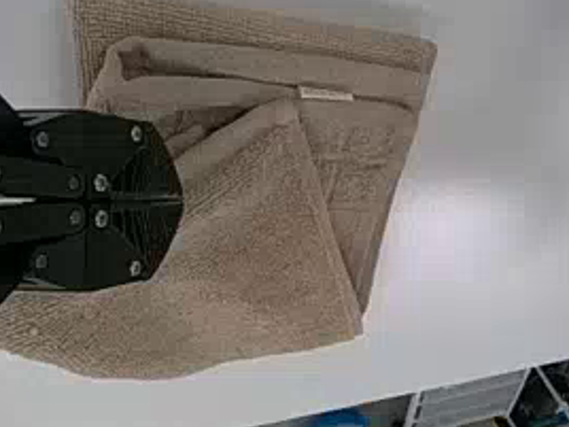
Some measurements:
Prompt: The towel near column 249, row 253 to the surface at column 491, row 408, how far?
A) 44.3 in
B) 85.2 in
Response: B

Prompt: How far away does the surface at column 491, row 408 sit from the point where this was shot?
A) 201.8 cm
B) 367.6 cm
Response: A

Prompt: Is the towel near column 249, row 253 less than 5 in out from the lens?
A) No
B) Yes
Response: A

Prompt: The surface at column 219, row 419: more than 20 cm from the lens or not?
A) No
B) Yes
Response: B

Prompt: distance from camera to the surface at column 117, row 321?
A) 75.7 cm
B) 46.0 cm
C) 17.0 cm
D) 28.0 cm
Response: D

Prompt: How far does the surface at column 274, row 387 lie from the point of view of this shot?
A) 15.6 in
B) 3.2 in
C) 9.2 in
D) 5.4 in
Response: A

